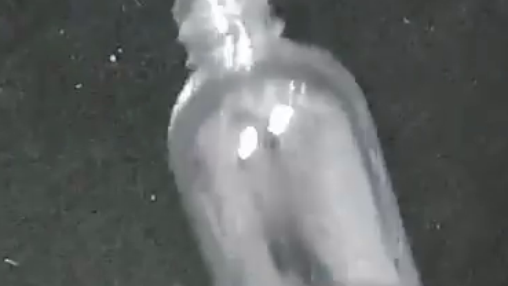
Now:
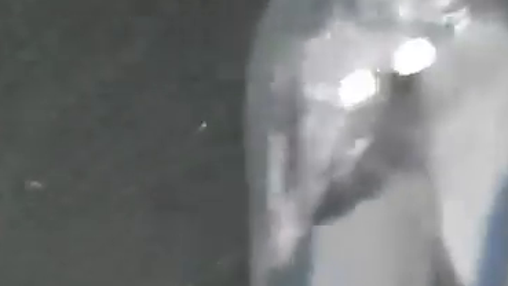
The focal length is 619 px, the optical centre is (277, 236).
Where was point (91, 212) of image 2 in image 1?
[63, 279]
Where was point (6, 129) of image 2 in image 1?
out of view
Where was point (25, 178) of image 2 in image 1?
[3, 257]
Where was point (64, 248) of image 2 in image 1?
out of view
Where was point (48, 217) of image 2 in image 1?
out of view
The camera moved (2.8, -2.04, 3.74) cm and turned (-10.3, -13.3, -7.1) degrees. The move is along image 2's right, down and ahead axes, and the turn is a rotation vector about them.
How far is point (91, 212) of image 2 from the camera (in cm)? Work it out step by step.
In image 1: (63, 279)
Lens distortion: small
With the camera's turn undone = (63, 279) rotated by (10.3, 13.3, 7.1) degrees = (217, 151)
Shift in x = 217 - 91 = 126 px
Pixels from centre = 217 - 277 = -60 px
Depth = (focal length * move right - pixels from centre * move ahead) / shift = (619 * 2.8 - (-60) * 3.74) / 126 = (1733.2 - (-224.4)) / 126 = 1957.6 / 126 = 15.5 cm
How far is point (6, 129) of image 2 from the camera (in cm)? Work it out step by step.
In image 1: out of view, so can't triangulate
Estimated depth ~ 14.7 cm
